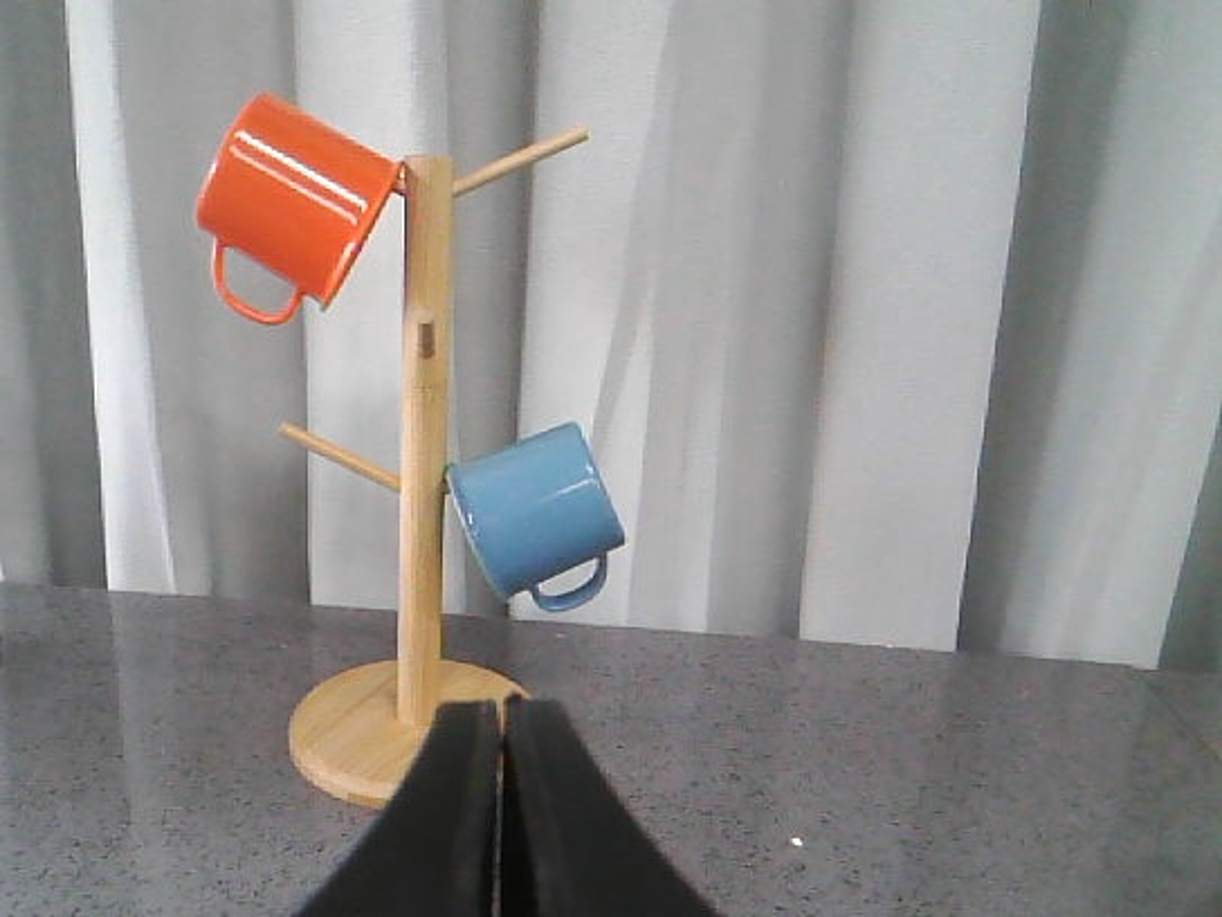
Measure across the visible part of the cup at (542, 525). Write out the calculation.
Physical size ≈ 6.6 cm
Edge pixels: (474, 551), (609, 500)
Size in the image = sqrt((609 - 474)^2 + (551 - 500)^2) = 144 px
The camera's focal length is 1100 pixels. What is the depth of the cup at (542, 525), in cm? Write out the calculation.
Distance from the camera = focal length * physical size / size in the image = 1100 * 6.6 / 144 = 50.4 cm
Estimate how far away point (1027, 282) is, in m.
0.61
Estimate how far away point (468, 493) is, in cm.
50.0
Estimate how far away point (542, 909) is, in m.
0.08
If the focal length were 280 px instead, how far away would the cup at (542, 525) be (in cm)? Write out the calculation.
Distance from the camera = focal length * physical size / size in the image = 280 * 6.6 / 144 = 12.8 cm
